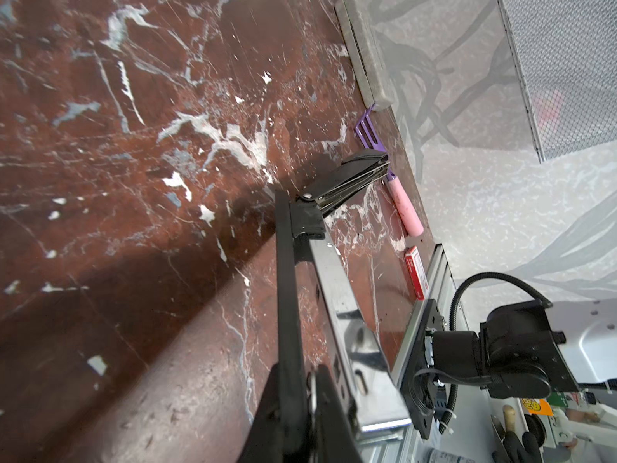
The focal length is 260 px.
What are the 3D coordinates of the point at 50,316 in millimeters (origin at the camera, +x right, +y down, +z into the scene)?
(-97, 30, 95)

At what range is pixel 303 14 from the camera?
1.051 ft

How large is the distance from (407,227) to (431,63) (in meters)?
0.35

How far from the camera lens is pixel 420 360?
1.119 ft

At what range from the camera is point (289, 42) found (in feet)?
0.91

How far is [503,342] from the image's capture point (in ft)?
0.99

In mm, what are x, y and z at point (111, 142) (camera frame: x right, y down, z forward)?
(-96, -40, 124)

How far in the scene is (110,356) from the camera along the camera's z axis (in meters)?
0.11

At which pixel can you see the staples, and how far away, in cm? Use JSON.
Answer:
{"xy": [415, 272], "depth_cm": 41.2}

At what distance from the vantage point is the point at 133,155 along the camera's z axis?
13.0 cm

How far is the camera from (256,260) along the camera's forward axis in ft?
0.59

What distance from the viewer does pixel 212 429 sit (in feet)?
0.43

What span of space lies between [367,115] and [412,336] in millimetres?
309

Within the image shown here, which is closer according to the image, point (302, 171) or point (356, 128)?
point (302, 171)

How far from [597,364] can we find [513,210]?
359 millimetres

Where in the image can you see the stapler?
(289, 280)

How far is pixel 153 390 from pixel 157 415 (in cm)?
1.0

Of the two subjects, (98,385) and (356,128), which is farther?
(356,128)

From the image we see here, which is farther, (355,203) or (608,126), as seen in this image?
(608,126)
